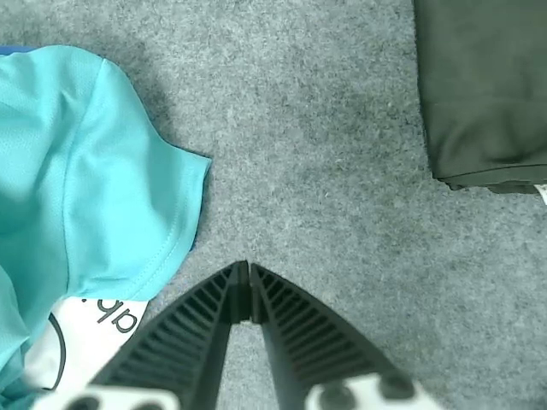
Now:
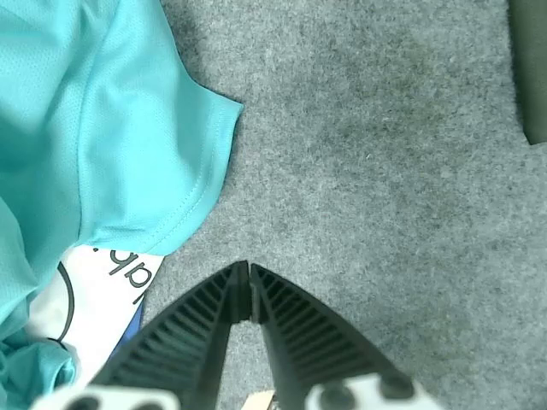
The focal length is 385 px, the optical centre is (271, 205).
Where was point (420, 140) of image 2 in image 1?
[371, 176]
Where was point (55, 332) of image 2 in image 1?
[49, 382]
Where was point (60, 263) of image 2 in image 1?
[51, 314]
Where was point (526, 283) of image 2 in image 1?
[488, 298]
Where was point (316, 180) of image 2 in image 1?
[283, 220]
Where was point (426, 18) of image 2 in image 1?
[363, 72]
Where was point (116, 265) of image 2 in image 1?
[103, 313]
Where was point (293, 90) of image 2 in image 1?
[254, 142]
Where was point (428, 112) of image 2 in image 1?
[375, 151]
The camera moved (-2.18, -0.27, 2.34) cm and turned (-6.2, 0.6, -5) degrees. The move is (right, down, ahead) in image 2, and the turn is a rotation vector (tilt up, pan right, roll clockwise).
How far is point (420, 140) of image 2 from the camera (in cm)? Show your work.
Match in image 1: (371, 176)
Lens distortion: small
With the camera's turn undone = (371, 176) rotated by (6.2, -0.6, 5) degrees = (372, 143)
Disparity in x = 372 − 420 = -48 px
Pixels from centre = 372 − 271 = 101 px
Depth = (focal length × move right − pixels from centre × move ahead) ÷ disparity = (385 × (-2.18) − 101 × 2.34) ÷ (-48) = (-839.3 − 236.34) ÷ (-48) = -1075.64 ÷ (-48) = 22.4 cm
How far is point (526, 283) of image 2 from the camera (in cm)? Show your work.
Match in image 1: (488, 298)
Lens distortion: small
With the camera's turn undone = (488, 298) rotated by (6.2, -0.6, 5) degrees = (471, 272)
Disparity in x = 471 − 526 = -55 px
Pixels from centre = 471 − 271 = 200 px
Depth = (focal length × move right − pixels from centre × move ahead) ÷ disparity = (385 × (-2.18) − 200 × 2.34) ÷ (-55) = (-839.3 − 468) ÷ (-55) = -1307.3 ÷ (-55) = 23.8 cm
